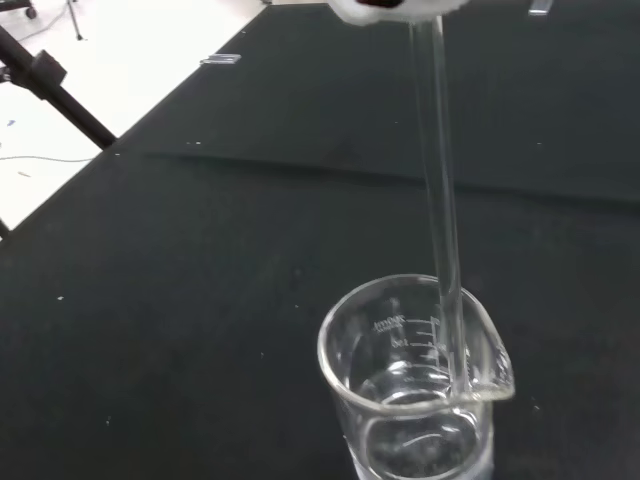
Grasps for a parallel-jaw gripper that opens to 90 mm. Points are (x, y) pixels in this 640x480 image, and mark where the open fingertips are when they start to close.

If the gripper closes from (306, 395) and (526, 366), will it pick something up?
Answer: Yes

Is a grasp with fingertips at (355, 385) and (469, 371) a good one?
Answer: No

